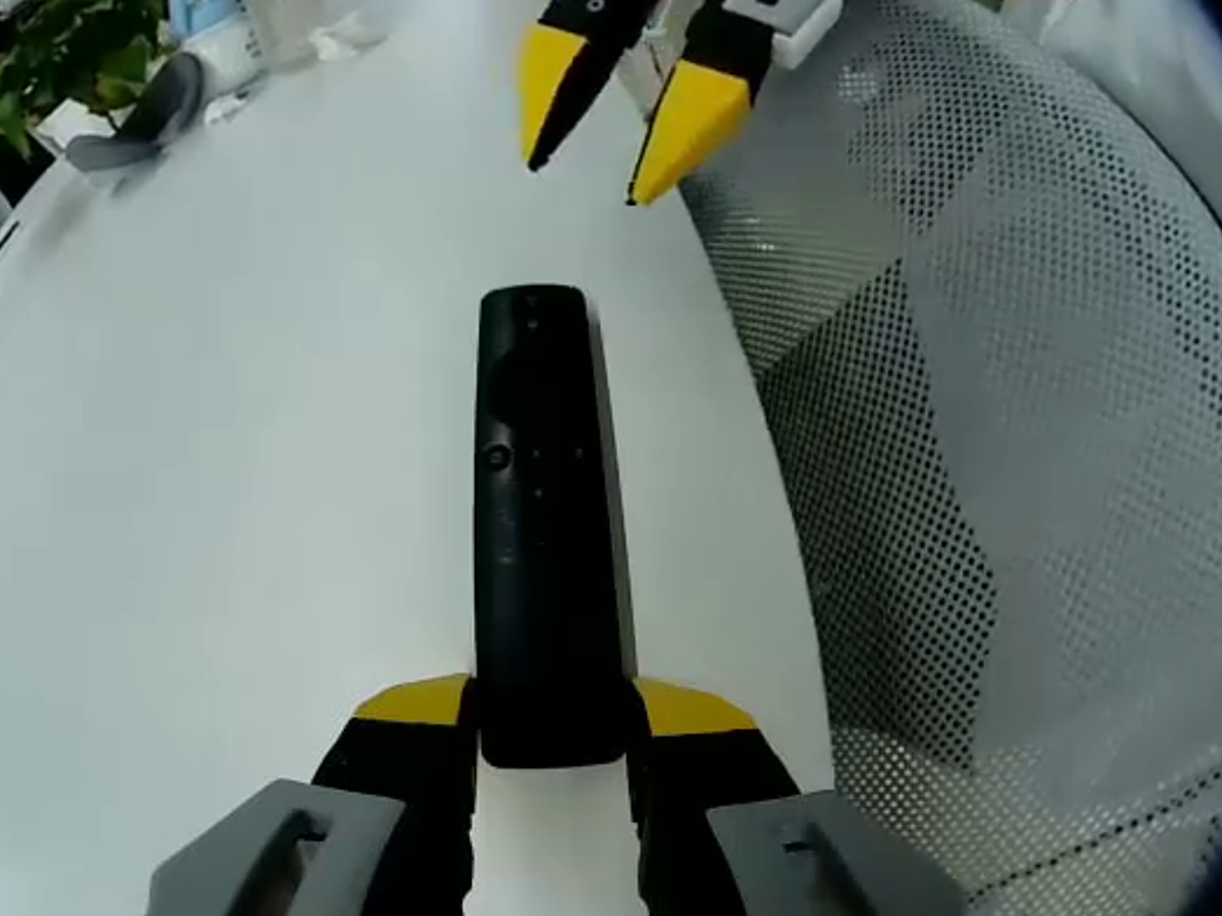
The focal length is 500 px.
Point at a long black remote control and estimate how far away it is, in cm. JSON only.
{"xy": [552, 690], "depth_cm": 10.8}
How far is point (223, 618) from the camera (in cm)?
13.4
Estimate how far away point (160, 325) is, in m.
0.20
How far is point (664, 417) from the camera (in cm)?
16.4
